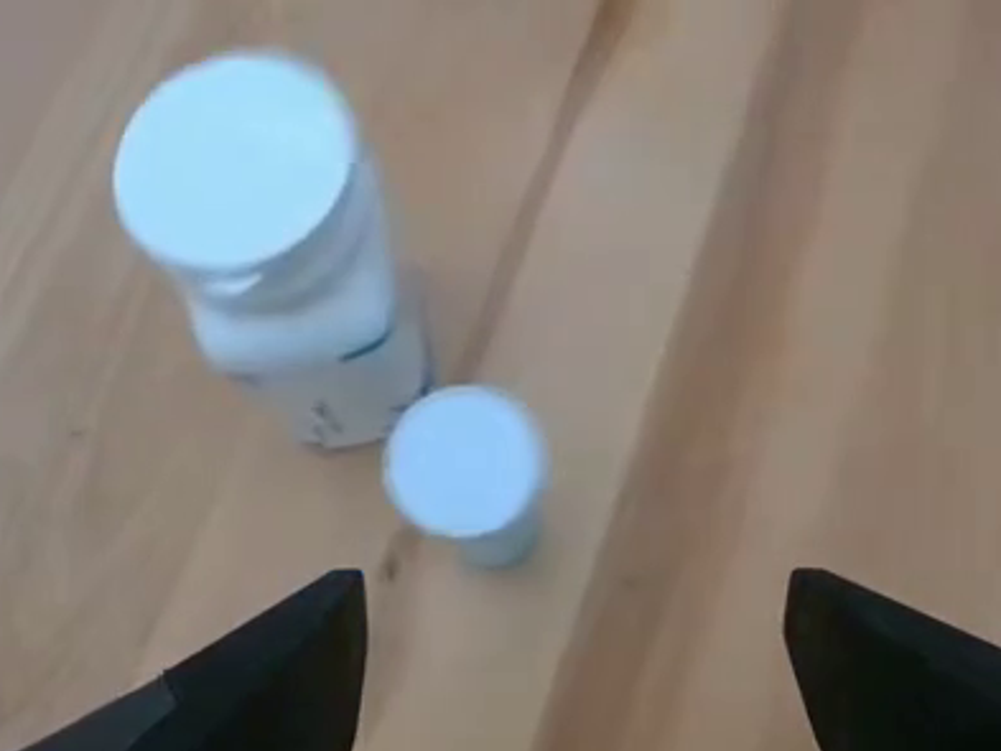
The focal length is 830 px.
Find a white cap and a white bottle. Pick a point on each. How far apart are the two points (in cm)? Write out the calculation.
White cap: pixel (467, 456), depth: about 13.7 cm
White bottle: pixel (245, 179), depth: about 12.7 cm
Gap in the image plane: about 5.5 cm
Depth gap = 13.7 - 12.7 = 1.0 cm
Straight-line distance = sqrt(gap in the image plane^2 + depth gap^2) = sqrt(5.5^2 + 1.0^2) = 5.6 cm
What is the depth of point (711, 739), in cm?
18.1
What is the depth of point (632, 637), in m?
0.187
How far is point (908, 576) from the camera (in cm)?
18.6
